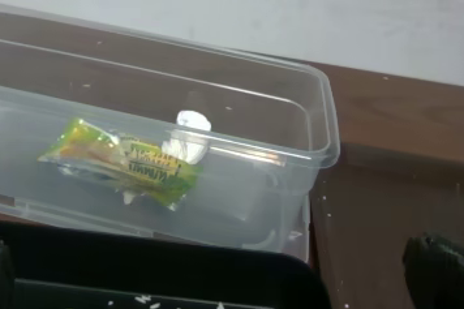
Horizontally, the black tray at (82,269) is offset from the gripper to the left.
Along where the gripper points, the separation between its tips and the black tray is 11.9 centimeters.
The tool-frame vertical offset from the gripper line to the black tray comes out to 13.2 centimeters down.
